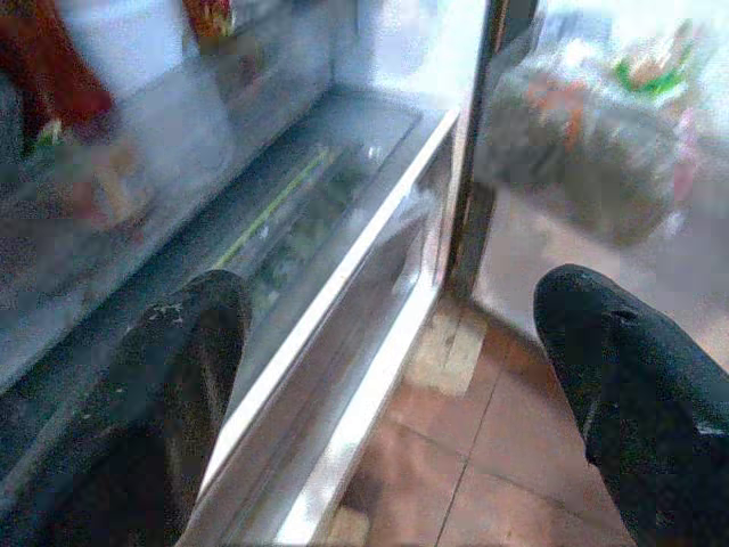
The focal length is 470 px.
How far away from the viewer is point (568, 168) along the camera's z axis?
0.303m

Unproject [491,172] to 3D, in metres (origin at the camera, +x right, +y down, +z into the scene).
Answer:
(0.092, -0.078, 0.354)

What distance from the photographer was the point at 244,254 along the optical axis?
0.357 meters

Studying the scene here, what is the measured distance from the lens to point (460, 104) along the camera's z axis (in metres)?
0.463

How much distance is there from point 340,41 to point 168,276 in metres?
0.288

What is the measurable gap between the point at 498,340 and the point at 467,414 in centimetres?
13.6

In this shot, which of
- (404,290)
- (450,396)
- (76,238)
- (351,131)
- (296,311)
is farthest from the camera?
(450,396)

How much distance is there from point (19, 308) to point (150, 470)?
0.256 m

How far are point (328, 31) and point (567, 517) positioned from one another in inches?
25.69

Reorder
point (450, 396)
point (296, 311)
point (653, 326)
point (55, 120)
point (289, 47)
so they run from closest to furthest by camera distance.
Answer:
1. point (653, 326)
2. point (55, 120)
3. point (296, 311)
4. point (289, 47)
5. point (450, 396)

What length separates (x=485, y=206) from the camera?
0.526 meters

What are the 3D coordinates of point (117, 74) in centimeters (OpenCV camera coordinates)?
(-14.9, -11.7, 27.0)

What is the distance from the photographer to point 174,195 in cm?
33.7

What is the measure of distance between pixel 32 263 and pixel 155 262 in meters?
0.087

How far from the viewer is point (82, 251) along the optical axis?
280mm

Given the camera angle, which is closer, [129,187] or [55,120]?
[55,120]

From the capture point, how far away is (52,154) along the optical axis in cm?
24.2

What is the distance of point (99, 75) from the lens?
26.2 cm

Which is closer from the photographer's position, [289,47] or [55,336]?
[55,336]

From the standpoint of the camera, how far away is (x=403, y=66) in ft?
1.499

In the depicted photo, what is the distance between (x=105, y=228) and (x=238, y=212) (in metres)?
0.109

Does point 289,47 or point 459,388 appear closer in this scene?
point 289,47

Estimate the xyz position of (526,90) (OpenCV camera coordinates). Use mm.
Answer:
(98, -115, 290)
